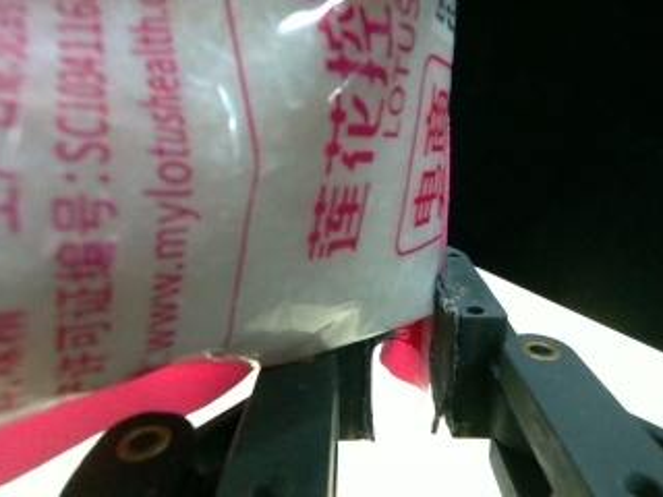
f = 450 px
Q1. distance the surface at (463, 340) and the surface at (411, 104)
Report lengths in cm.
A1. Around 4.0 centimetres.

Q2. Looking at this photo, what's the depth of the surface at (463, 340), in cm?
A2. Around 7.4 centimetres.

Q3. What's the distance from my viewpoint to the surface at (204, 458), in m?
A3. Around 0.061 metres.

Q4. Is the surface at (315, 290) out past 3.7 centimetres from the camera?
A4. Yes.

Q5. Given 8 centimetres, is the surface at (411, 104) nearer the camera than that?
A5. Yes.

